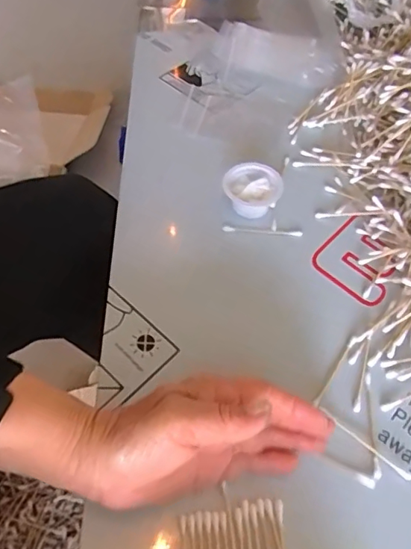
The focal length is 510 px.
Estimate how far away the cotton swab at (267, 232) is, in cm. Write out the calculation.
Opposite edges: (221, 229), (303, 233)
True size ~ 7.5 cm
Apparent size = sqrt((303 - 221)**2 + (233 - 229)**2) = 82 px
Distance = focal length * true size / apparent size = 510 * 7.5 / 82 = 46.6 cm
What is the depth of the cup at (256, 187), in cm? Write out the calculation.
Opposite edges: (222, 187), (283, 187)
True size ~ 5.8 cm
Apparent size = 283 - 222 = 61 px
Distance = focal length * true size / apparent size = 510 * 5.8 / 61 = 48.5 cm
